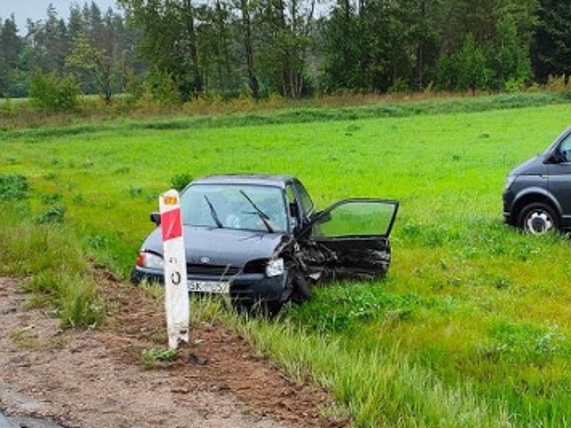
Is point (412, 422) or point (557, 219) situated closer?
point (412, 422)

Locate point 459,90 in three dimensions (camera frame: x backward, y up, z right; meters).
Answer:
(-62.93, 8.88, 12.61)

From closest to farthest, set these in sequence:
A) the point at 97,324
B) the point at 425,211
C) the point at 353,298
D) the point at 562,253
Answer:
the point at 97,324, the point at 353,298, the point at 562,253, the point at 425,211

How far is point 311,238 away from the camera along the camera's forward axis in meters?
9.74

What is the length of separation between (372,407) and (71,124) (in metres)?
45.7

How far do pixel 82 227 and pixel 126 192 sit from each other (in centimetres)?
577

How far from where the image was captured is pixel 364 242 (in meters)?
9.91

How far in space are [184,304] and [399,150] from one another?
22.4 metres

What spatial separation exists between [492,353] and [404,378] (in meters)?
1.64

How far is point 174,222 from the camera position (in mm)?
7302

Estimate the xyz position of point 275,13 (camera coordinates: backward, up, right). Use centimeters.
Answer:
(-6689, 1451, -44)

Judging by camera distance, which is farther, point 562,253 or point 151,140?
point 151,140

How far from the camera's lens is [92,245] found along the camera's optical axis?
1323 cm

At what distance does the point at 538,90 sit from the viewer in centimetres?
5729

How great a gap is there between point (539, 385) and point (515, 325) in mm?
1735

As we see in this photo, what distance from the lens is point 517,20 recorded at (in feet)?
225

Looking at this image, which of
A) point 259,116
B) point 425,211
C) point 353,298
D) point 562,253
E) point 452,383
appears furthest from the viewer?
point 259,116

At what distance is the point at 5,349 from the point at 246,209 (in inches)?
142

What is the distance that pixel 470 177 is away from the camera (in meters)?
20.7

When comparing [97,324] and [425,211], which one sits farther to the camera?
[425,211]

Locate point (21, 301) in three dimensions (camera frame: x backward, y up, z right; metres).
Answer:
(-9.31, -0.93, -2.66)

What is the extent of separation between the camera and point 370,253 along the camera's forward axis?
33.1 ft

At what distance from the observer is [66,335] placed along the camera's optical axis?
7.83 metres
